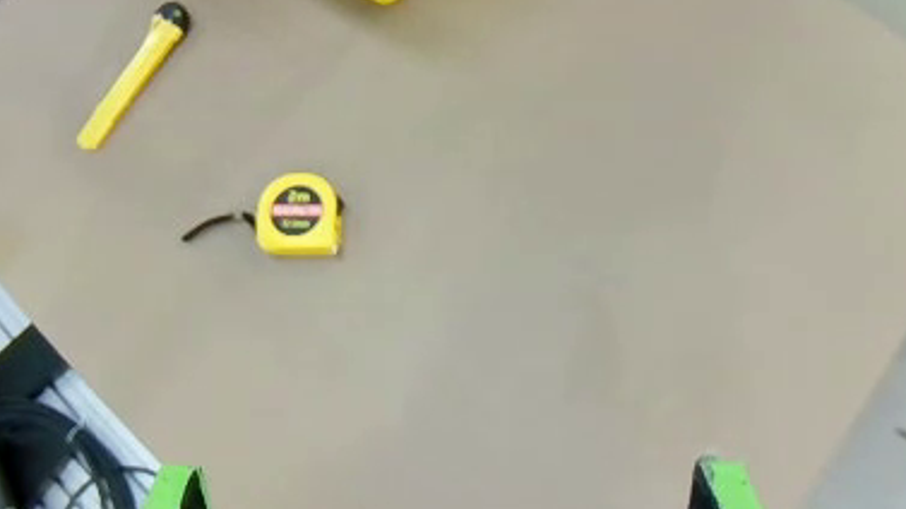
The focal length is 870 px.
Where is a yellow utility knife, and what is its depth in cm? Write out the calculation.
Position in the image: (171, 22)
Endpoints: (86, 150), (181, 8)
Apparent span = √((181 - 86)² + (150 - 8)²) = 171 px
Actual span ≈ 14.2 cm
Distance from the camera = focal length × actual span / apparent span = 870 × 14.2 / 171 = 72.2 cm
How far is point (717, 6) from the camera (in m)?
0.642
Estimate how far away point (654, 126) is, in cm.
61.6
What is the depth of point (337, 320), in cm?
60.2
